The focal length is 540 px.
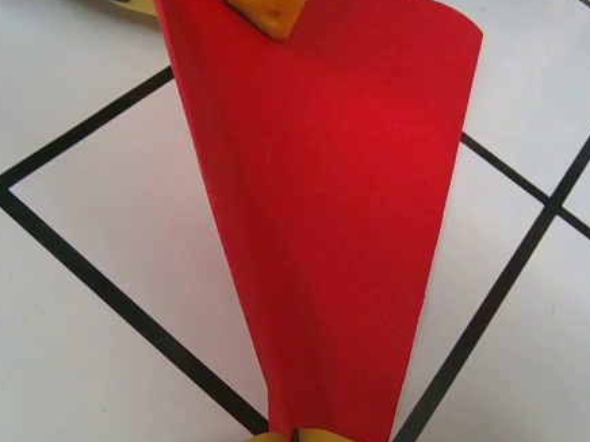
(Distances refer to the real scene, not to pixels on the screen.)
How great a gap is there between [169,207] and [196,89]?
1.04 inches

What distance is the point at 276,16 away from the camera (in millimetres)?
129

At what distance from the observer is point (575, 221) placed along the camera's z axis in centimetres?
15.0

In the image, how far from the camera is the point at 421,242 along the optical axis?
0.131 metres

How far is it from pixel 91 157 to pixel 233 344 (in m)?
0.055

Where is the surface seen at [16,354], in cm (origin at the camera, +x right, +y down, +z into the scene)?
(-5.2, 2.5, 9.7)

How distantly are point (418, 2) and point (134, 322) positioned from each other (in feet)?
0.442

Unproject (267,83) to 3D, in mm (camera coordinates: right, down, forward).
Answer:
(-7, -34, 137)

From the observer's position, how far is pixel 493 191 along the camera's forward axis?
148 millimetres

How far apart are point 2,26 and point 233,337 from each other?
99mm

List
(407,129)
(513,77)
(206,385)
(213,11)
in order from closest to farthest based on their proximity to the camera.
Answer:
(206,385) → (213,11) → (407,129) → (513,77)

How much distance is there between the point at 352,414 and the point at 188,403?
0.033 m

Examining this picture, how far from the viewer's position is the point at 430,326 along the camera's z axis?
12.2 centimetres

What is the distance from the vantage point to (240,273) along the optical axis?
109mm

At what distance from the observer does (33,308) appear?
0.335ft

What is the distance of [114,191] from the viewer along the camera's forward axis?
0.393 feet

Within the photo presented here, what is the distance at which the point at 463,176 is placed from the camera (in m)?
0.148

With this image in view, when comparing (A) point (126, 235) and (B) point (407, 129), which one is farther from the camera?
(B) point (407, 129)

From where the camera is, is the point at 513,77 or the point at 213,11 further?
the point at 513,77

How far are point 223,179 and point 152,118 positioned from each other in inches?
1.24

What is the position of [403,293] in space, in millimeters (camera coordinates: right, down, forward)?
(25, 17, 122)

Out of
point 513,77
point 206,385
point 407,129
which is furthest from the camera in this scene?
point 513,77

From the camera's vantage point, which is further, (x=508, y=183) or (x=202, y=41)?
(x=508, y=183)
